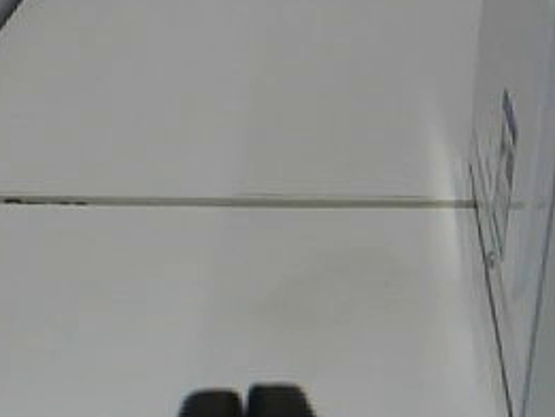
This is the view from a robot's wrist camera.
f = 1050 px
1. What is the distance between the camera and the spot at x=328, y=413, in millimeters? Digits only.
464
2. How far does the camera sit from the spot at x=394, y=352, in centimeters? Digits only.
50.0
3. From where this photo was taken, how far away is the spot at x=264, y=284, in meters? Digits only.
0.553
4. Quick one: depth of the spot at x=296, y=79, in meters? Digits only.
0.772
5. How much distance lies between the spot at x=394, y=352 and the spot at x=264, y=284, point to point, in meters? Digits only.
0.087
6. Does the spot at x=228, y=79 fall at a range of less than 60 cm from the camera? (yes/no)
No.
